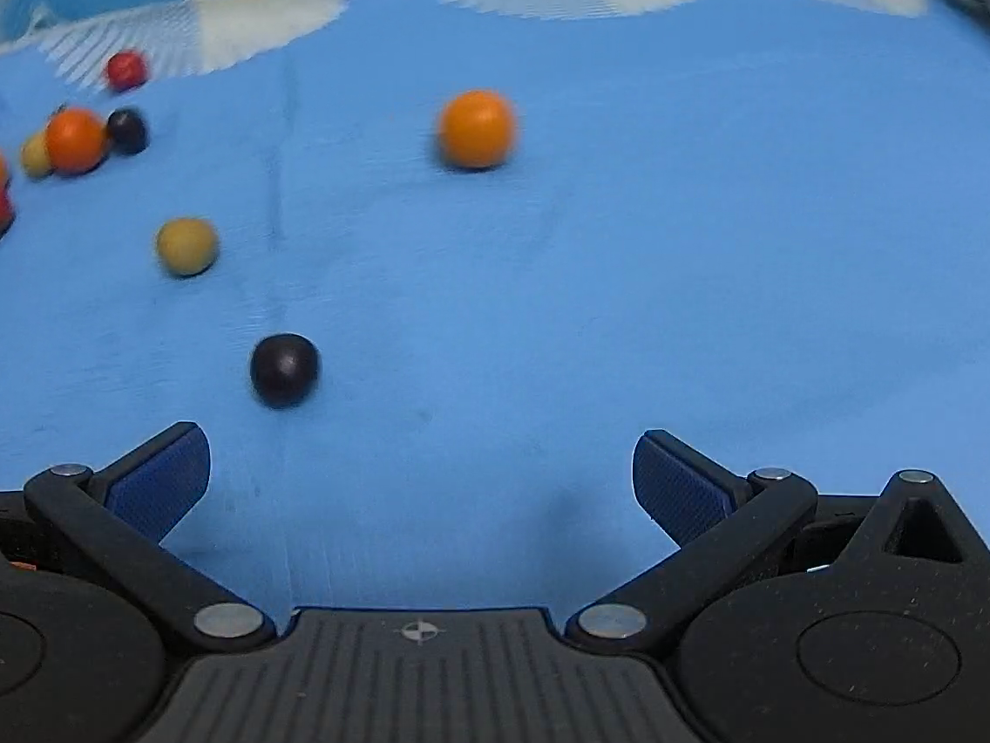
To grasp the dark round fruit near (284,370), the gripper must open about 0.9 inches.
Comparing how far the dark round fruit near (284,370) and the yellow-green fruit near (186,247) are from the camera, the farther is the yellow-green fruit.
